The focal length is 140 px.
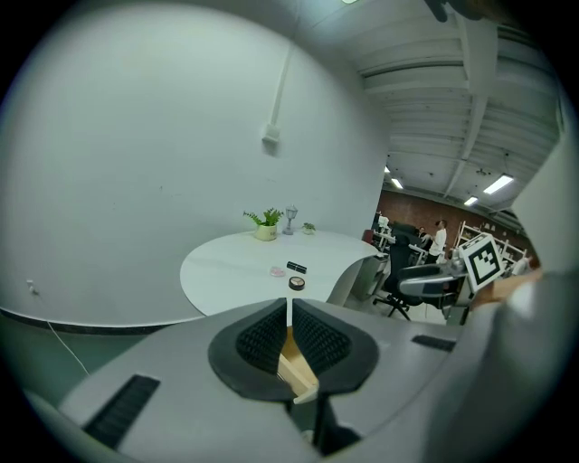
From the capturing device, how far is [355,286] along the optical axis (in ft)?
6.353

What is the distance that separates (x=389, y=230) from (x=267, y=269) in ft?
14.163

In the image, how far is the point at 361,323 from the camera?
63 millimetres

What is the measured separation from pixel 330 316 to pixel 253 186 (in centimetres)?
78.9

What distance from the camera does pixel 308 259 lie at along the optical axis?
0.603 metres

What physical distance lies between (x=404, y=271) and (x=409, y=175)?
5.173 m

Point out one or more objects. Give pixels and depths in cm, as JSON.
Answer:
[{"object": "round compact", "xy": [297, 283], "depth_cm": 39.4}]

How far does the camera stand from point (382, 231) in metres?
3.609

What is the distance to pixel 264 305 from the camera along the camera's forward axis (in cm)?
9.3

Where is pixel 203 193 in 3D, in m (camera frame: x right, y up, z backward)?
(-0.434, 0.187, -0.610)

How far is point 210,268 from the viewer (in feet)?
1.314

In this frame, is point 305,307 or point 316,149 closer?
point 305,307

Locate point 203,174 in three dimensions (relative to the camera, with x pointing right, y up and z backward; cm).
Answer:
(-42.6, 27.7, -58.3)

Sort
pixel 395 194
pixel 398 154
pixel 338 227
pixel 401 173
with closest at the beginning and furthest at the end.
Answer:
pixel 338 227, pixel 398 154, pixel 401 173, pixel 395 194

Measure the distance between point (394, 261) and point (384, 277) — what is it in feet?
1.338

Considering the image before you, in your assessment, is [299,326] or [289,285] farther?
[289,285]

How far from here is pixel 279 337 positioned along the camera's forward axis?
0.088 m

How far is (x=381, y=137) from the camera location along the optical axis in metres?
1.498
